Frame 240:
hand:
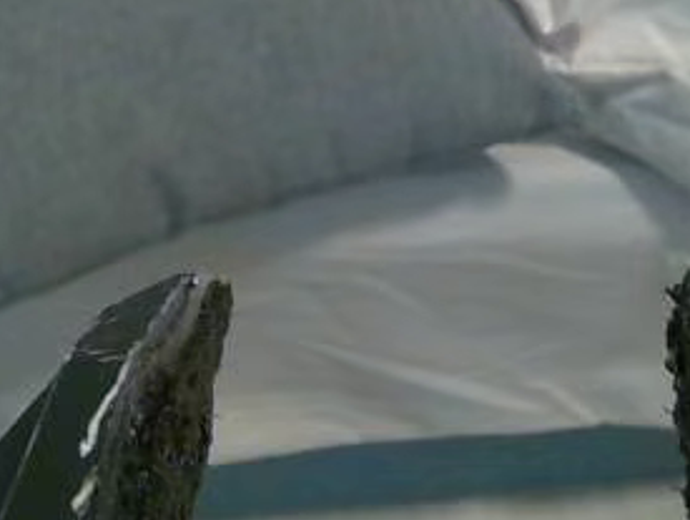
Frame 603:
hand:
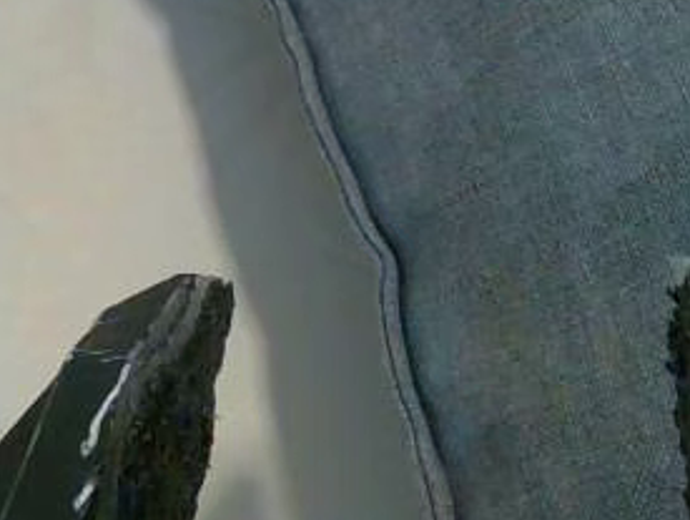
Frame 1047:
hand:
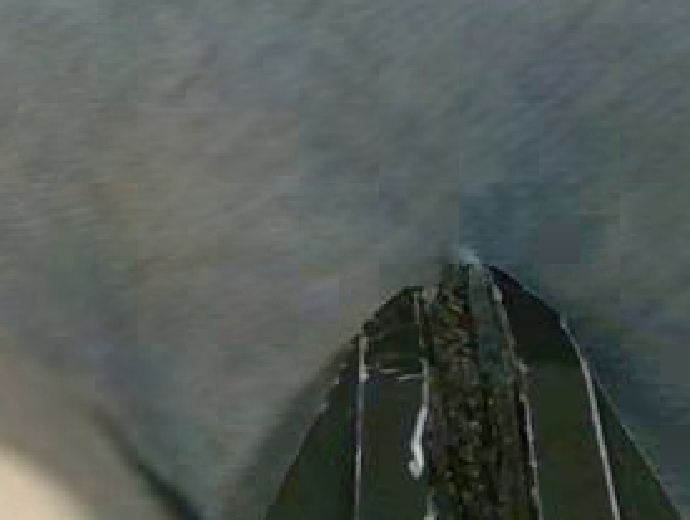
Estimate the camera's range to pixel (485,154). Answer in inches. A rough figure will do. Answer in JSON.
{"result_in": 4}

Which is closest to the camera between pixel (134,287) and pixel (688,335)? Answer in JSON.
{"result": "pixel (688,335)"}

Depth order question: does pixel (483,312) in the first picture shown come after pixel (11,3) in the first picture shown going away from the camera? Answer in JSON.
{"result": true}

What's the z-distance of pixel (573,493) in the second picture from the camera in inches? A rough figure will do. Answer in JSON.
{"result_in": 6}

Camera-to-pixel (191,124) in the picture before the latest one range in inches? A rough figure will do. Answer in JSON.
{"result_in": 11}

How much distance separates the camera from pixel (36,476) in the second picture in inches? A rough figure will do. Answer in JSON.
{"result_in": 3}

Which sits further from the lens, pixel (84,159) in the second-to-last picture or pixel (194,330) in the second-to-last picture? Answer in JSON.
{"result": "pixel (84,159) in the second-to-last picture"}

